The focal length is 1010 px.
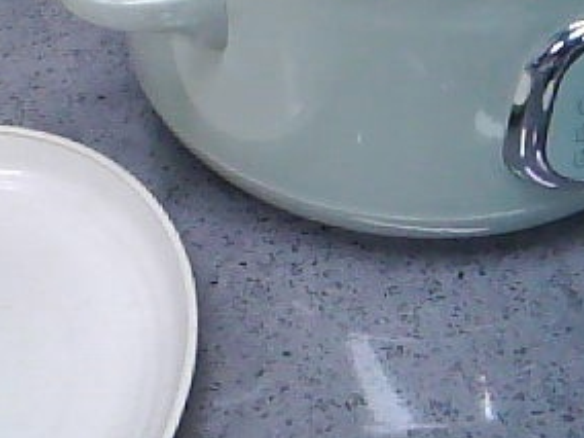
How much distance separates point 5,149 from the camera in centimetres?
39.9

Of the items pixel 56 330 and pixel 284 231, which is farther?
pixel 284 231

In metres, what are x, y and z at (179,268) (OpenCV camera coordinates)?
(-0.039, 0.017, 0.355)

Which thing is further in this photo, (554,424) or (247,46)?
(554,424)

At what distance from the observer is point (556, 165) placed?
32.1cm

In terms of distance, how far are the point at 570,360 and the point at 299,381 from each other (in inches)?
3.65

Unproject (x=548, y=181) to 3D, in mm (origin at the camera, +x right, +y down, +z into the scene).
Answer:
(82, -12, 328)

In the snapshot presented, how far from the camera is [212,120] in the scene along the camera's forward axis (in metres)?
0.36

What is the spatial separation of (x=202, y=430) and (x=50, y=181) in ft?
0.38

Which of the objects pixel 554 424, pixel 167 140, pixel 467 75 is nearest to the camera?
pixel 467 75

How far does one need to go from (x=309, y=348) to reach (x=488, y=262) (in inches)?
2.95

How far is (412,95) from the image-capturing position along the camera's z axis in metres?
0.31

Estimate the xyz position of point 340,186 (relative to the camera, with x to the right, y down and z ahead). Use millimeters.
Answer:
(16, -11, 344)

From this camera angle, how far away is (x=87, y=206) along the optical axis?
1.272ft

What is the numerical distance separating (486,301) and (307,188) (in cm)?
7.9

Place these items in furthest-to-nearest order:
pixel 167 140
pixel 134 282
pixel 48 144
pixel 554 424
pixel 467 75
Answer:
pixel 167 140, pixel 48 144, pixel 134 282, pixel 554 424, pixel 467 75

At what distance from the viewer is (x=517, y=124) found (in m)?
0.31

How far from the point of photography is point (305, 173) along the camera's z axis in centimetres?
34.6

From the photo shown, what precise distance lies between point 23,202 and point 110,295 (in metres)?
0.06

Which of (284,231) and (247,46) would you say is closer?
(247,46)

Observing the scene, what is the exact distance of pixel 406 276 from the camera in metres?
0.38

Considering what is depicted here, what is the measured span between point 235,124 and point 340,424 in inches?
4.16

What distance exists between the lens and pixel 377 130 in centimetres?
32.0
